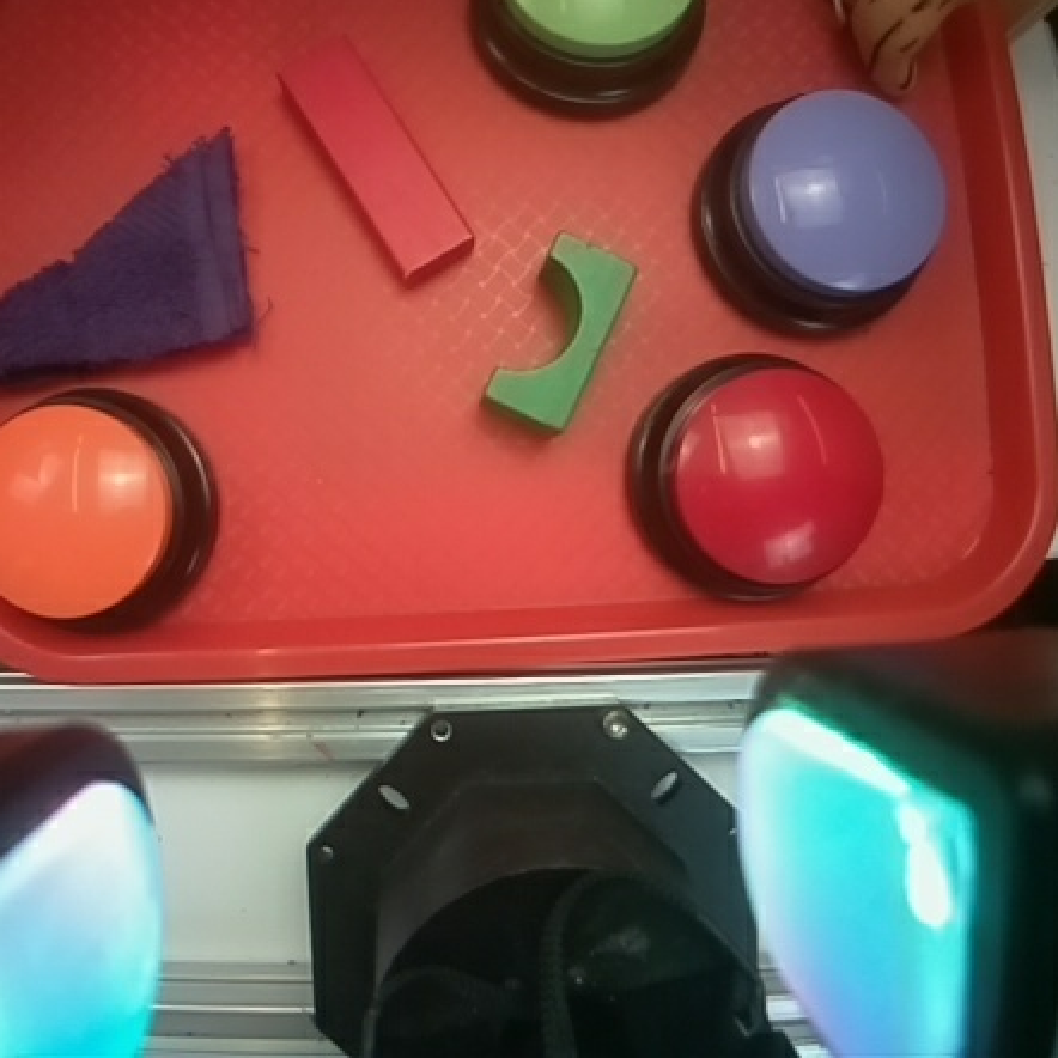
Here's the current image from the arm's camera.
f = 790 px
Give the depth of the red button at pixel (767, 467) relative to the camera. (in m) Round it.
Its depth is about 0.25 m.
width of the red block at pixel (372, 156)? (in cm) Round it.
3 cm
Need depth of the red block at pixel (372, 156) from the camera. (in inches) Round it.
Around 11 in.
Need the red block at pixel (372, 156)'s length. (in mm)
Around 95 mm, longest side.
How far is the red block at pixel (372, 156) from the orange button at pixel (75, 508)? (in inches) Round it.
Approximately 6 in.
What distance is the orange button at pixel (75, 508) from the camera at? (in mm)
The camera is 249 mm from the orange button at pixel (75, 508).
